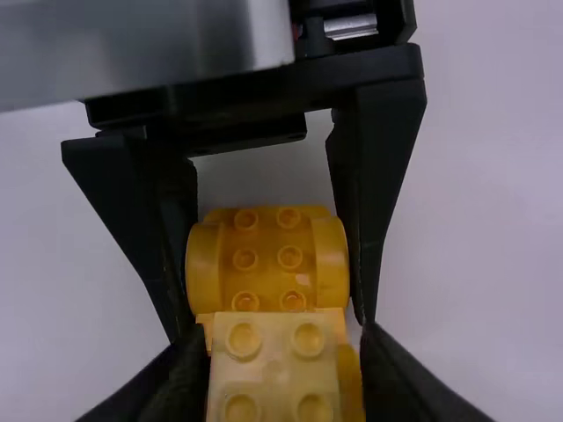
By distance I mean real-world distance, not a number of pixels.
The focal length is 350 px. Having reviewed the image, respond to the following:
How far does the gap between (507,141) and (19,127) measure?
263 millimetres

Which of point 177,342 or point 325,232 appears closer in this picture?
point 177,342

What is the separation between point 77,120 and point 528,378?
0.789ft

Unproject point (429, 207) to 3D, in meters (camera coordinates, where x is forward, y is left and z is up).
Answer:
(0.165, -0.070, 0.004)

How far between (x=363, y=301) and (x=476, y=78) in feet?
0.565

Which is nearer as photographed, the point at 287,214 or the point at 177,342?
the point at 177,342

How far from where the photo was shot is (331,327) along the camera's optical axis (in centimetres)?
9.6

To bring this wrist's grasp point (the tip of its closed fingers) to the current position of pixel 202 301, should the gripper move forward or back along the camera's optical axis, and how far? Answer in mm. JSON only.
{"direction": "forward", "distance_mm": 18}

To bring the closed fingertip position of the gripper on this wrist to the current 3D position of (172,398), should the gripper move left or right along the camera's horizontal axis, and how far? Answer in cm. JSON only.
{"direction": "left", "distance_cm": 2.2}

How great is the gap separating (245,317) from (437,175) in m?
0.127

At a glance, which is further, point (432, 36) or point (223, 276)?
point (432, 36)

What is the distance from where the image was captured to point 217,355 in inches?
3.64

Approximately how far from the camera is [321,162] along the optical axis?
17.7cm

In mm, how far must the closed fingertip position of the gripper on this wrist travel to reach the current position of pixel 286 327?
4

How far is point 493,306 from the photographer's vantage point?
0.466ft

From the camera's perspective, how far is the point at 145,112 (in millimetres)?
94

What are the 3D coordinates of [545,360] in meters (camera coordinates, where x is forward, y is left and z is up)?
(0.132, -0.102, -0.056)

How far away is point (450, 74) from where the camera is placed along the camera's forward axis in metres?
0.212

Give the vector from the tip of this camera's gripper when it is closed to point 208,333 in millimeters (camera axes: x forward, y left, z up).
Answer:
(7, 23, 0)

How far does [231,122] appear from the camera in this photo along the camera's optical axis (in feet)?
0.371

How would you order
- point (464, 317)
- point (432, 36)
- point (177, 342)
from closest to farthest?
point (177, 342) < point (464, 317) < point (432, 36)

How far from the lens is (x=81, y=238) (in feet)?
0.501

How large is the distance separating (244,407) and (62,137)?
0.549 feet

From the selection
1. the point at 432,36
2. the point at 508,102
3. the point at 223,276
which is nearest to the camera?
the point at 223,276

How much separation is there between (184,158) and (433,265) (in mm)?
113

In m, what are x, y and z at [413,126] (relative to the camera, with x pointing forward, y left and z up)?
(0.092, -0.035, 0.024)

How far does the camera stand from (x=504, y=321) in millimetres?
139
